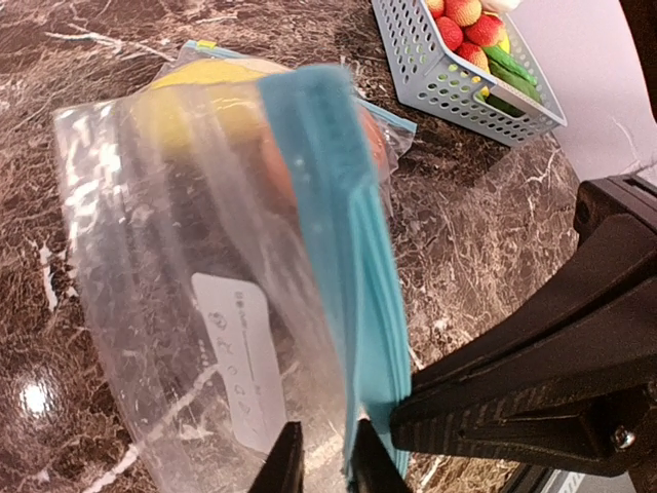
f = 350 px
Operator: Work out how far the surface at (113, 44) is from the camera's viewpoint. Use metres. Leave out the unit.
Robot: 0.220
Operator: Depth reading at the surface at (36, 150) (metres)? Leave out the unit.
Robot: 0.175
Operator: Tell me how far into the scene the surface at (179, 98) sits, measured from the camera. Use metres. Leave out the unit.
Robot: 0.172
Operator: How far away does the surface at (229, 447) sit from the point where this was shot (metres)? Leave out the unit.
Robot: 0.172
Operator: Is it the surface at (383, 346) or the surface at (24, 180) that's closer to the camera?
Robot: surface at (383, 346)
